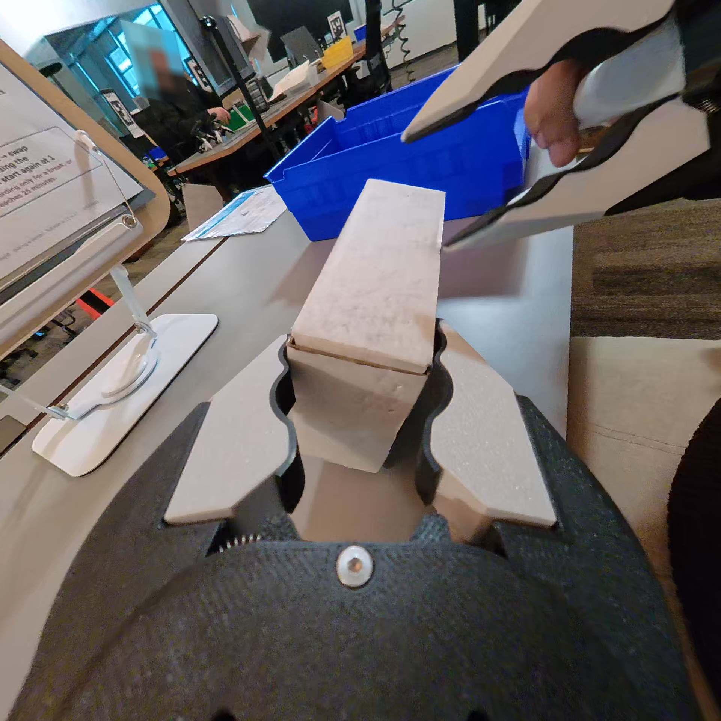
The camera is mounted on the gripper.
Judging by depth only, is the spot at (602, 49) nearer to the viewer than the spot at (213, 437)?
No.
Tell me how far into the scene the spot at (459, 383) sits, measured from the camera. Answer in m. Just the number.
0.097
Verify: the spot at (441, 331) has smaller depth from the camera than the spot at (128, 682).
No.
